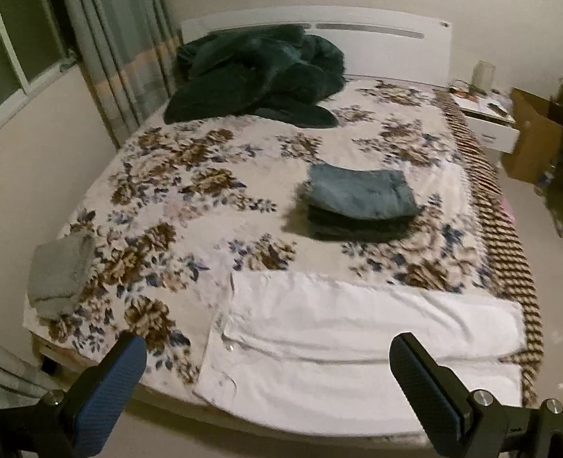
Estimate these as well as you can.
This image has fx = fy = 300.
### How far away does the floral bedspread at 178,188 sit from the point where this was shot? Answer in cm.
108.9 centimeters

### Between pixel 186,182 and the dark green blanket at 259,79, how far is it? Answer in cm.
62.9 centimeters

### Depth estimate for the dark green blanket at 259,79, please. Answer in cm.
130.2 centimeters

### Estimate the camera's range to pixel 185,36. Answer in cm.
178.3 centimeters

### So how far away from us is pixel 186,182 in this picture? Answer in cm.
110.9 centimeters

